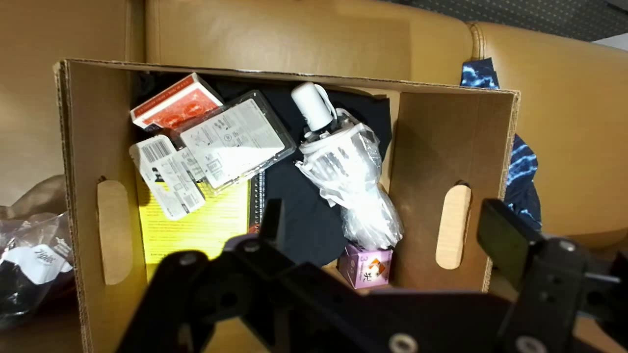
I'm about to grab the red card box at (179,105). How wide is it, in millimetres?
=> The width of the red card box at (179,105) is 49 millimetres.
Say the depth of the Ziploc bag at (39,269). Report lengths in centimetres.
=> The Ziploc bag at (39,269) lies at roughly 42.4 centimetres from the camera.
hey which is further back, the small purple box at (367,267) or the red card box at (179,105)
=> Measured from the camera, the farther of the small purple box at (367,267) and the red card box at (179,105) is the small purple box.
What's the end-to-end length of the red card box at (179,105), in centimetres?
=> In the real world, the longest dimension of the red card box at (179,105) is about 9.9 centimetres.
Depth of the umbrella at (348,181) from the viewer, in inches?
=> In this image, the depth of the umbrella at (348,181) is roughly 19.8 inches.
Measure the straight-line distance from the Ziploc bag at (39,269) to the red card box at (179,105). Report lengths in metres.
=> The direct distance between the Ziploc bag at (39,269) and the red card box at (179,105) works out to 0.254 metres.
